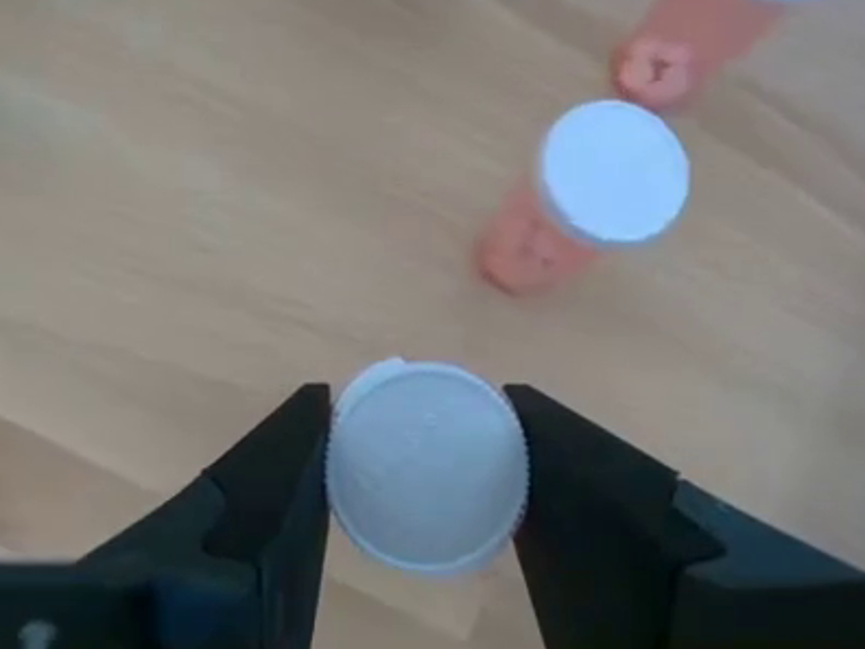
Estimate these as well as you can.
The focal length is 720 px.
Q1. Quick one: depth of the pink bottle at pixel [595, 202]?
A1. 12.5 cm

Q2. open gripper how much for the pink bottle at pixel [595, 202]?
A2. 2.3 cm

